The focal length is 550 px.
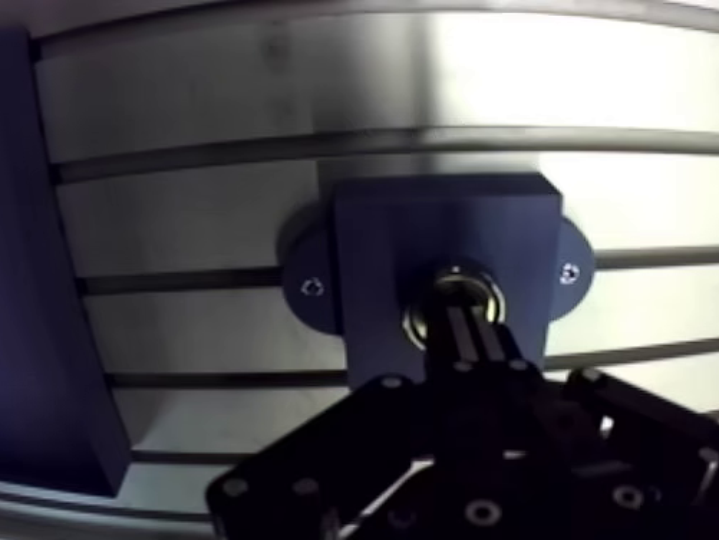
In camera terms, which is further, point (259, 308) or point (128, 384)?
point (128, 384)

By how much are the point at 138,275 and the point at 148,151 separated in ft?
0.176

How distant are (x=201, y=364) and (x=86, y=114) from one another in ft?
0.378

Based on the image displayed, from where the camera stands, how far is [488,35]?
0.557 ft

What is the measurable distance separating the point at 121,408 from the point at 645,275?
247 mm

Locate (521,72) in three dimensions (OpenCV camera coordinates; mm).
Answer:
(56, -68, 175)

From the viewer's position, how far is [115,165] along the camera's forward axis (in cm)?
19.4

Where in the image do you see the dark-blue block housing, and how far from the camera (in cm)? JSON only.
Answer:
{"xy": [393, 244], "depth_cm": 17.8}

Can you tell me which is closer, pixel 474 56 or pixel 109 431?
pixel 474 56

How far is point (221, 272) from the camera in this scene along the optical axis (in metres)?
0.215

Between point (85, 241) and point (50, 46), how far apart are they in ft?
0.261

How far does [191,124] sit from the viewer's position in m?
0.183

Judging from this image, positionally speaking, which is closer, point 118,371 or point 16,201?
point 16,201

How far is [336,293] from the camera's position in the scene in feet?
0.643

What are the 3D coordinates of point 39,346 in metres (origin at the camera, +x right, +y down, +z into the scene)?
(-0.146, 0.035, 0.219)

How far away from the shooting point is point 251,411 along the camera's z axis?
24.3cm

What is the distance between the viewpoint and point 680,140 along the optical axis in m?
0.189

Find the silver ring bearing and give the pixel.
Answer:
(495,299)

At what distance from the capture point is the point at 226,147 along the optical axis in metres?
0.192
